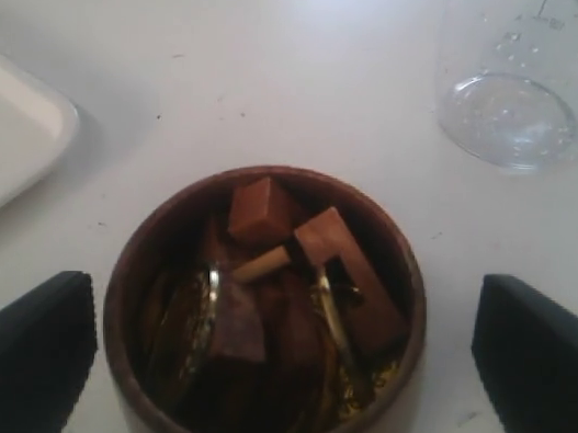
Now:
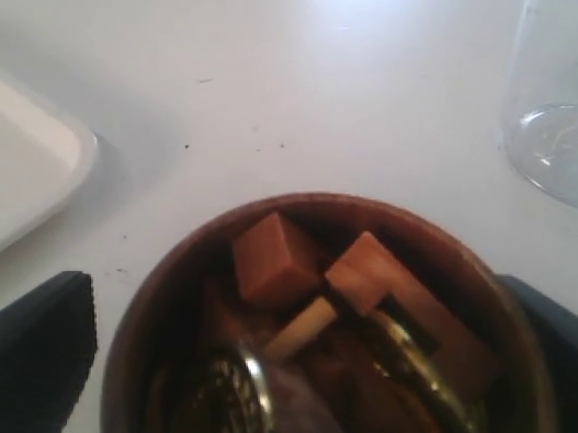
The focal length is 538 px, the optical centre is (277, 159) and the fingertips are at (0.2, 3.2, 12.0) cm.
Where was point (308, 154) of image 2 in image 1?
[267, 122]
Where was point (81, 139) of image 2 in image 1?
[63, 111]
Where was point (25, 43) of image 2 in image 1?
[12, 22]
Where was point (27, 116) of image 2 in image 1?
[15, 91]
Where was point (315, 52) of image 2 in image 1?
[281, 31]
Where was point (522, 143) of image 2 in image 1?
[450, 110]
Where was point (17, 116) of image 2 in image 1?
[6, 91]
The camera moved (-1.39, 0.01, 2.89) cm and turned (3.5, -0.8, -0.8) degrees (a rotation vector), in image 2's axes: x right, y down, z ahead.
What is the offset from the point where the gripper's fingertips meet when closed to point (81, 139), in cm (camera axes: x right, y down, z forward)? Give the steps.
Match in image 1: (63, 111)
Lens distortion: small
Without the rotation = (63, 111) rotated by (-3.5, 0.8, 0.8) degrees = (73, 141)
Disparity in x = 73 - 81 = -8 px, too small to triangulate
Depth by eye ≈ 20.1 cm
Right of the camera = (x - centre x) * depth / focal length = (81 - 277) * 20.1 / 538 = -7.3 cm
Down from the camera = (y - centre y) * depth / focal length = (139 - 159) * 20.1 / 538 = -0.7 cm
From the fingertips = (right, down, depth) - fingertips = (-7.3, -0.7, 20.1) - (0.2, 3.2, 12.0) = (-7.5, -3.9, 8.1) cm
Between the fingers? no
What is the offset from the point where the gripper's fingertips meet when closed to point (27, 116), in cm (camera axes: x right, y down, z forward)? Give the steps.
Match in image 1: (15, 91)
Lens distortion: small
Without the rotation = (15, 91) rotated by (-3.5, 0.8, 0.8) degrees = (26, 121)
Disparity in y = 121 - 116 = 5 px, too small to triangulate
Depth by eye ≈ 21.3 cm
Right of the camera = (x - centre x) * depth / focal length = (27 - 277) * 21.3 / 538 = -9.9 cm
Down from the camera = (y - centre y) * depth / focal length = (116 - 159) * 21.3 / 538 = -1.7 cm
From the fingertips = (right, down, depth) - fingertips = (-9.9, -1.7, 21.3) - (0.2, 3.2, 12.0) = (-10.1, -4.9, 9.3) cm
Between the fingers? no
